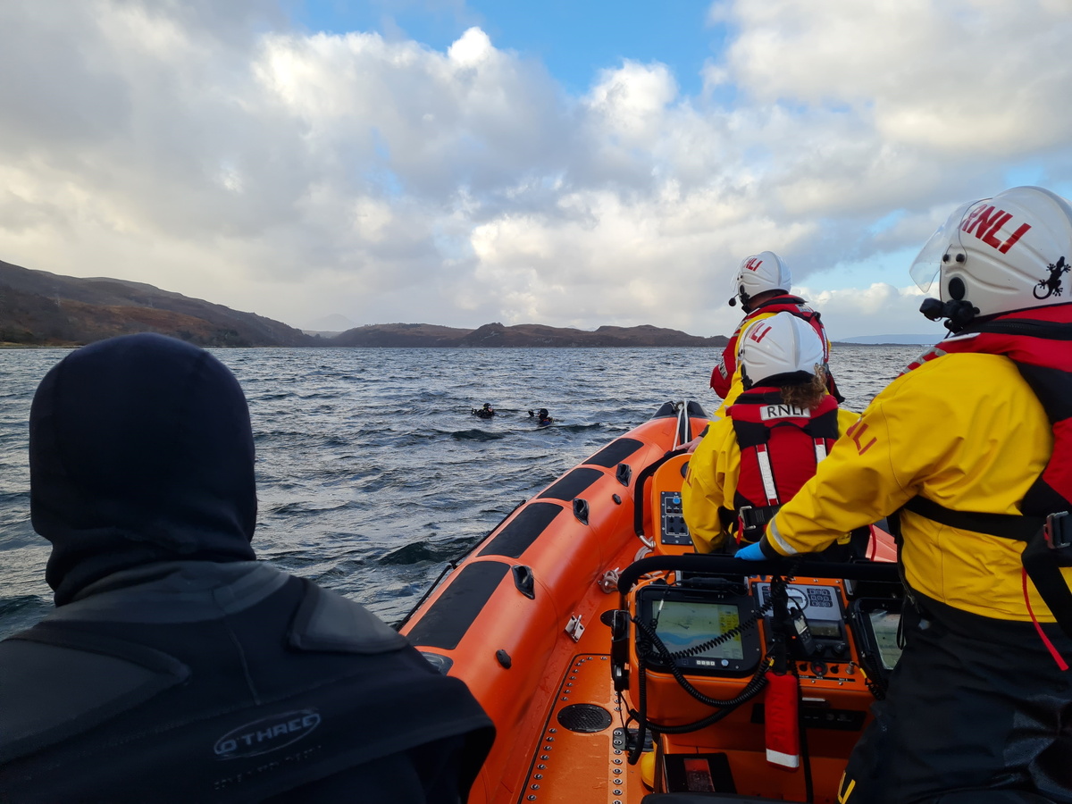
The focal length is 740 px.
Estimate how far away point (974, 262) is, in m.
1.36
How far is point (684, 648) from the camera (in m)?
1.72
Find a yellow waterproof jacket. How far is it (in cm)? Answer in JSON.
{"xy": [719, 479], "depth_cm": 215.7}
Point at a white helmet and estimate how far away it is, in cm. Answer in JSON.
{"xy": [781, 349], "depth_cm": 215.4}
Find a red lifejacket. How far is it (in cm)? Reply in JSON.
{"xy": [776, 452], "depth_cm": 207.8}
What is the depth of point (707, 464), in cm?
216.2
